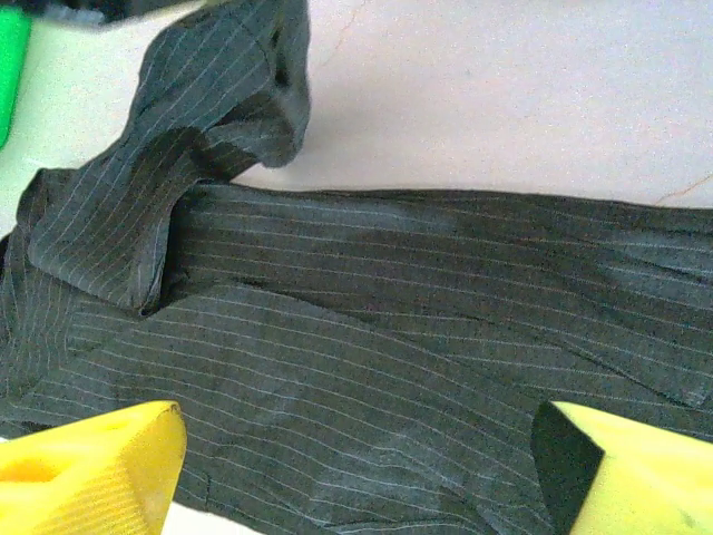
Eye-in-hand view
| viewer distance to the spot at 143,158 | 37.2 centimetres |
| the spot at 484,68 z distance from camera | 30.5 centimetres |
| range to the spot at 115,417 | 8.4 centimetres |
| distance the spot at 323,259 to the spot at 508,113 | 16.2 centimetres |
